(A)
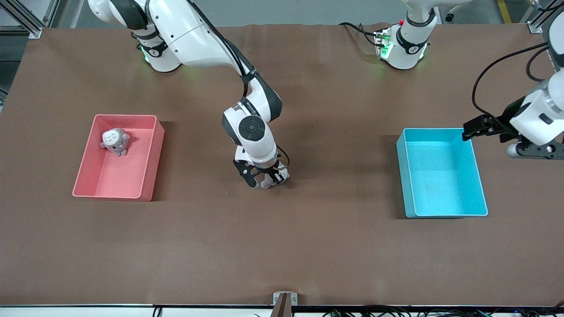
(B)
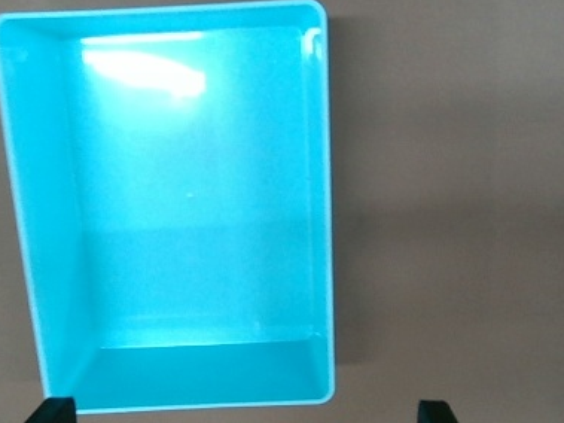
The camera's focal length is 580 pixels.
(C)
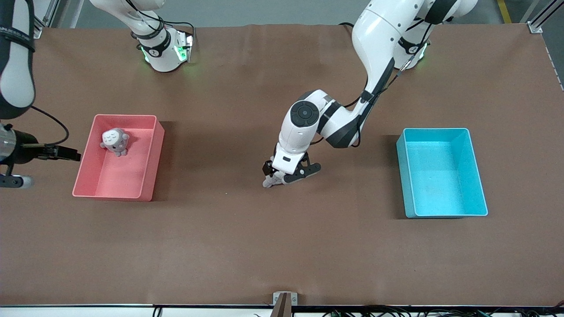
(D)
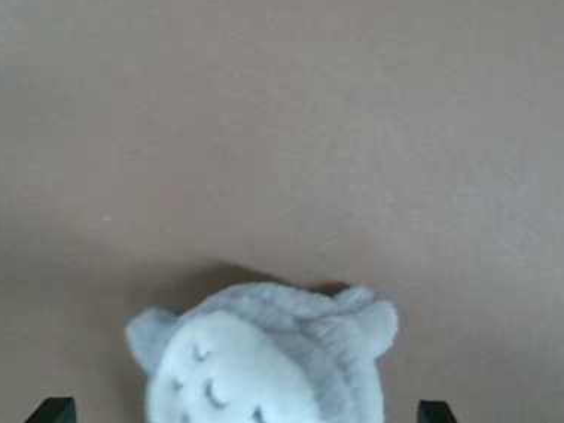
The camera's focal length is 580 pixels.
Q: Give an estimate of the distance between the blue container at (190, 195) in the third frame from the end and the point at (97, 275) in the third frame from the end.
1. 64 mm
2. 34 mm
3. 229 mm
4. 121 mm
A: 4
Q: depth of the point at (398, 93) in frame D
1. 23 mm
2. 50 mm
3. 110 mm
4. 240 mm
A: 4
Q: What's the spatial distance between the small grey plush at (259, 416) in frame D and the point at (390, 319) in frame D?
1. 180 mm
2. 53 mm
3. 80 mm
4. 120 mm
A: 3
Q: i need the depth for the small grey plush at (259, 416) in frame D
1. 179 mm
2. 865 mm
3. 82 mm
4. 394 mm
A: 1
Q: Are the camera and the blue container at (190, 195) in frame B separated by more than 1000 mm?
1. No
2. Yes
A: 1
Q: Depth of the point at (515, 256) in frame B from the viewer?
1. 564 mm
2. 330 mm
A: 1
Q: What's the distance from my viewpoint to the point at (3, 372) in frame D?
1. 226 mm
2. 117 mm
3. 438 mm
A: 1
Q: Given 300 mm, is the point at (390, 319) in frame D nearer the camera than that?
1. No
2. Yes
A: 2
